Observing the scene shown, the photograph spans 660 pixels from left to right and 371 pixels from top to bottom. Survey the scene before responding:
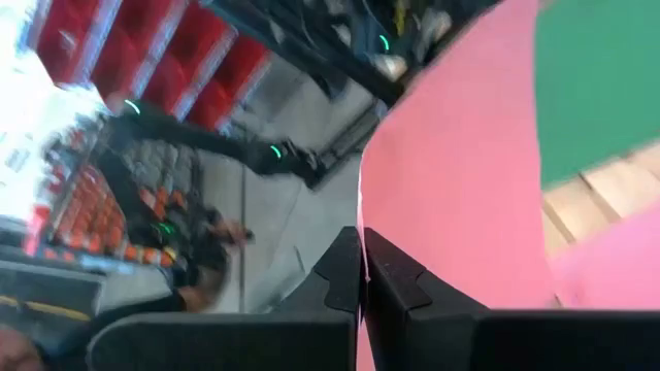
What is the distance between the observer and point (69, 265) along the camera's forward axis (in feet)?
8.48

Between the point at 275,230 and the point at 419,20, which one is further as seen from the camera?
the point at 275,230

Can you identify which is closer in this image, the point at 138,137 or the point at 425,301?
the point at 425,301

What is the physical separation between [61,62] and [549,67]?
2.87 metres

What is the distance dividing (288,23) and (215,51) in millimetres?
1972

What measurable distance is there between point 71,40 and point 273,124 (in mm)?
1418

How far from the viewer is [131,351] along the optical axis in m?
0.04

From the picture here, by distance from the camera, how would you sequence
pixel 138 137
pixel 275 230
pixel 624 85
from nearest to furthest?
pixel 624 85 → pixel 138 137 → pixel 275 230

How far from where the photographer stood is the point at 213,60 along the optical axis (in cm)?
222.7

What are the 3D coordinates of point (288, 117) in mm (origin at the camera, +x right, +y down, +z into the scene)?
(-299, -523, 2496)

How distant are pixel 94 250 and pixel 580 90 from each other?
3.14 meters

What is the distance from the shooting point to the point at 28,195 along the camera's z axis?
255.9 cm

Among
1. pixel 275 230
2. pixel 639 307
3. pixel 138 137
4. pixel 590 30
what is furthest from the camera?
pixel 275 230

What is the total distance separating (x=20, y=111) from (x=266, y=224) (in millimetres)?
1927

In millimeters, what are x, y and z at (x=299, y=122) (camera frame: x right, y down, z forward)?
(-202, -462, 2342)

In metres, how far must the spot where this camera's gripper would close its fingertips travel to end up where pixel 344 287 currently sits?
0.04

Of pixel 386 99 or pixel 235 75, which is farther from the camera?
pixel 235 75

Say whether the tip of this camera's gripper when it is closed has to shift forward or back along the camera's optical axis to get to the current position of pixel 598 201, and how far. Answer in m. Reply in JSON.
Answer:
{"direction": "forward", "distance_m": 0.240}

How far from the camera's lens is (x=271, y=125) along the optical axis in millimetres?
2693

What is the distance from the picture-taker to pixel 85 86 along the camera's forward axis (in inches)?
92.92

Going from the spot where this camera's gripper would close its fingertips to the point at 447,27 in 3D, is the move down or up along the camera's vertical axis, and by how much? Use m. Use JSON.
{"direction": "up", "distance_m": 0.198}

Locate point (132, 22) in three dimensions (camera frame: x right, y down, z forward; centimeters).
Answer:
(-128.0, -108.8, 217.7)

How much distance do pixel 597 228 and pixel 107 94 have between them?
2.89m

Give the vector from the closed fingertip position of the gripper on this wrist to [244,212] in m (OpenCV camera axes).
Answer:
(-0.655, 0.167, 2.485)

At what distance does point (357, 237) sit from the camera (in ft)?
0.32

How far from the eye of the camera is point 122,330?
35 mm

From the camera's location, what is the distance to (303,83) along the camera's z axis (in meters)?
2.49
